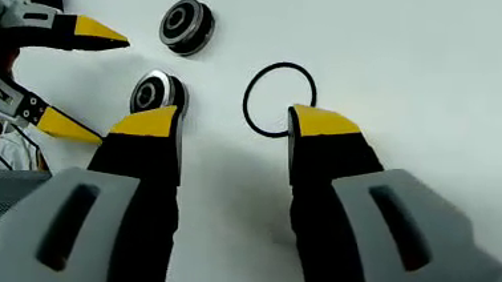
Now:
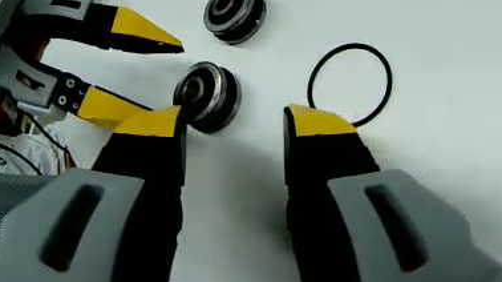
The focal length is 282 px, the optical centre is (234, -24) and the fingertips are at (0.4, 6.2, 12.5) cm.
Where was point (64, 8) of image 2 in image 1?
[34, 20]
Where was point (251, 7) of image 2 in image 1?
[200, 23]
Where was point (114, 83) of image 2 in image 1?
[70, 98]
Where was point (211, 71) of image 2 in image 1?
[162, 79]
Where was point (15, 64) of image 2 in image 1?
out of view
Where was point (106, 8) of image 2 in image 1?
[70, 17]
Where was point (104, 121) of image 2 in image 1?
[57, 135]
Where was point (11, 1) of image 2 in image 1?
out of view
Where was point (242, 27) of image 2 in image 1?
[192, 40]
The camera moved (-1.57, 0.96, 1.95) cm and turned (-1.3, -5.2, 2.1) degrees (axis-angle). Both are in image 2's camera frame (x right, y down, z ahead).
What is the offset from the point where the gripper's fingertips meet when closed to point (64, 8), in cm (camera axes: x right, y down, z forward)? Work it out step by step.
Match in image 1: (34, 20)
Lens distortion: too large to triangulate
Depth ≈ 16.6 cm
Right of the camera ≈ -11.6 cm
Down from the camera ≈ 2.2 cm
Offset = (right, down, depth) - fingertips = (-11.6, 2.2, 16.6) - (0.4, 6.2, 12.5) = (-12.0, -4.0, 4.1) cm
Is that point where the fingertips would close? no
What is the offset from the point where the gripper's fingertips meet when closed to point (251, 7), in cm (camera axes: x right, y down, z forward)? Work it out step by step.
Match in image 1: (200, 23)
Lens distortion: small
With the camera's turn undone = (200, 23) rotated by (1.3, 5.2, -2.1) degrees = (227, 17)
Parallax in x = 227 - 251 = -24 px
Pixels from centre = 227 - 234 = -7 px
Depth = (focal length · move right - pixels from centre · move ahead) / parallax = (282 · (-1.57) - (-7) · 1.95) / (-24) = (-442.74 - (-13.65)) / (-24) = -429.09 / (-24) = 17.9 cm
Right of the camera = (x - centre x) · depth / focal length = (251 - 234) · 17.9 / 282 = 1.1 cm
Down from the camera = (y - centre y) · depth / focal length = (7 - (-24)) · 17.9 / 282 = 2.0 cm
Offset = (right, down, depth) - fingertips = (1.1, 2.0, 17.9) - (0.4, 6.2, 12.5) = (0.7, -4.2, 5.4) cm
Is that point where the fingertips would close? no
